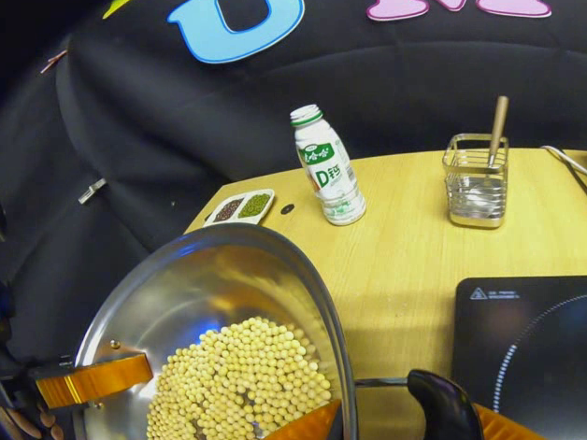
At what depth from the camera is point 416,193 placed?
1.493 feet

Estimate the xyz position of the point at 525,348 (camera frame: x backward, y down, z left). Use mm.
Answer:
(-153, 107, -168)

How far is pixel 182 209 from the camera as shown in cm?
100.3

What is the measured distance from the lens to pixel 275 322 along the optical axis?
0.696 ft

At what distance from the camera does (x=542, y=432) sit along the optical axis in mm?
96

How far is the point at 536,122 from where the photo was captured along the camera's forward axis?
1.640 feet

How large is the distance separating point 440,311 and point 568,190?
319 mm

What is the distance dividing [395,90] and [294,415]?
68.0cm

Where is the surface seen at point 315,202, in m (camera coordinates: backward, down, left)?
(-0.561, -0.037, -0.040)

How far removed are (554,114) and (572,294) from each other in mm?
593

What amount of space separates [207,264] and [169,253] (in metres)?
0.04

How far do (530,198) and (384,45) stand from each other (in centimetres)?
46.9

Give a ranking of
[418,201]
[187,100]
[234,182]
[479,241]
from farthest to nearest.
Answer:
[234,182]
[187,100]
[418,201]
[479,241]

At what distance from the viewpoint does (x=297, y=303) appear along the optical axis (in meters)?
0.18

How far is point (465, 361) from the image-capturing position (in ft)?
0.57

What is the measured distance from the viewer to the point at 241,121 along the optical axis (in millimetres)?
746

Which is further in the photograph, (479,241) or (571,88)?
(571,88)

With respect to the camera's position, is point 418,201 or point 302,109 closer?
point 302,109

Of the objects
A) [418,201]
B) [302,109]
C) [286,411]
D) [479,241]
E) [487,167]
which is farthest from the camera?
[418,201]

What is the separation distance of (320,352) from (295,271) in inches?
2.45

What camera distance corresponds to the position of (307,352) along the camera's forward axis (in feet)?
0.59

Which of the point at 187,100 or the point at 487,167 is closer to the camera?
the point at 487,167

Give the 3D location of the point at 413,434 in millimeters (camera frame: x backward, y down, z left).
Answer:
(-178, 207, -87)
